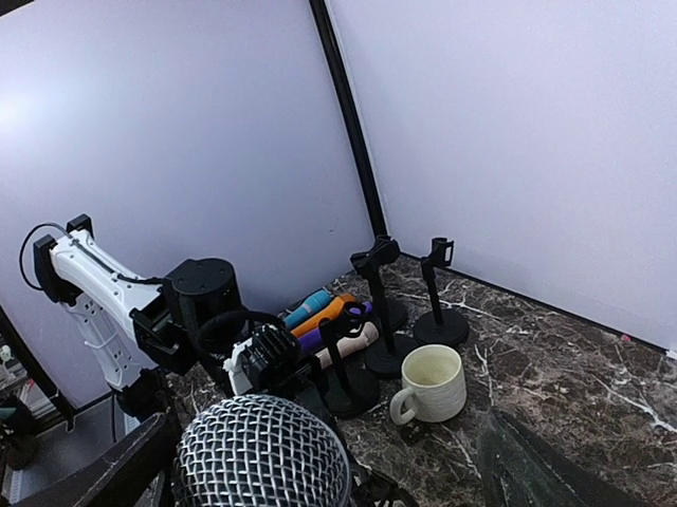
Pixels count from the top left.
Question: In the camera image, does the white mug fail to be on the gripper's left?
(1) no (2) yes
Answer: 2

Question: In a depth map coloured red for near and blue for far, would the white mug be bluer than the microphone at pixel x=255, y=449?
(1) no (2) yes
Answer: 2

Question: Viewed from the camera, which direction does the white mug move if it trades places with the microphone: right or left?
(1) right (2) left
Answer: 2

Question: If a radar at the camera scanned the scene, which of the white mug or the microphone would give the shorter echo delay?
(1) the microphone (2) the white mug
Answer: 1

